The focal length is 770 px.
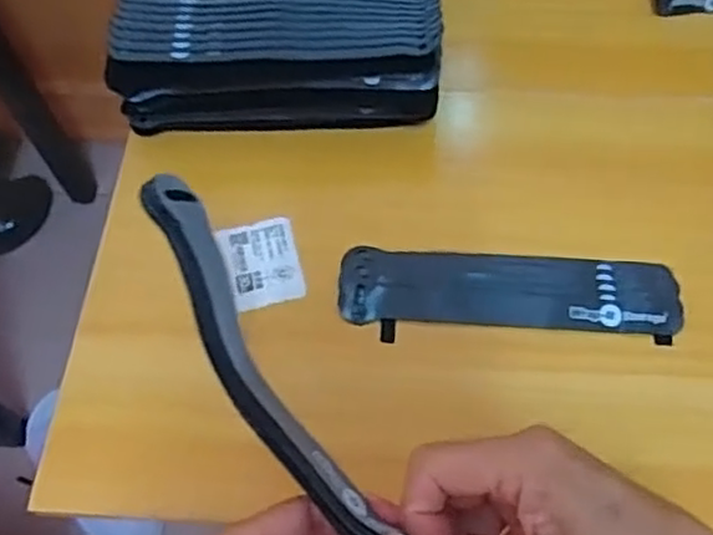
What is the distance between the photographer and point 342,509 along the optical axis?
0.285 meters

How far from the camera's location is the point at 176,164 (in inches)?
21.25

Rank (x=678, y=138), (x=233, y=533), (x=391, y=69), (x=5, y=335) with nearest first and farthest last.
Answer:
(x=233, y=533), (x=391, y=69), (x=678, y=138), (x=5, y=335)

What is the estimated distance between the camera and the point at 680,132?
525 mm

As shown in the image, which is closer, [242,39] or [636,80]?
[242,39]

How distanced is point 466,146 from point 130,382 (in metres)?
0.283

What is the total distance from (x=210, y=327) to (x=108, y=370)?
176mm

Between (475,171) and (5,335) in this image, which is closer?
(475,171)

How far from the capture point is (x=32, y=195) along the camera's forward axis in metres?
1.138

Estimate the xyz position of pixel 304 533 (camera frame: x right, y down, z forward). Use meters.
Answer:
(-0.020, 0.101, 0.293)

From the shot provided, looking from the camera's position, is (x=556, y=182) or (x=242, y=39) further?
(x=556, y=182)

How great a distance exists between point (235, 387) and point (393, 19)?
0.277 meters

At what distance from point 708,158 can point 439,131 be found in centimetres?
18.7

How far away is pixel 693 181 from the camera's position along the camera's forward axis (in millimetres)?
512

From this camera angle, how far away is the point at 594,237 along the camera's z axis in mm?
513

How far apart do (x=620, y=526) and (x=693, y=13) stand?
0.438m

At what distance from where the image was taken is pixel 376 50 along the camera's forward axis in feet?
1.536

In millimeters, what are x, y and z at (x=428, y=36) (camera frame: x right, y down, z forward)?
(44, -141, 468)

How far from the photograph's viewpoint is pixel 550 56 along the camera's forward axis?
568 millimetres

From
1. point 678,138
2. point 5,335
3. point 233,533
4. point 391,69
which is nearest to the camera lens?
point 233,533

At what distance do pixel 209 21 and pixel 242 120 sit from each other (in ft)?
0.221

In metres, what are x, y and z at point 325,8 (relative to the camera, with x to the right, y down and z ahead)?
(-0.020, -0.164, 0.487)

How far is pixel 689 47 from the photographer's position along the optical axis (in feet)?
1.802
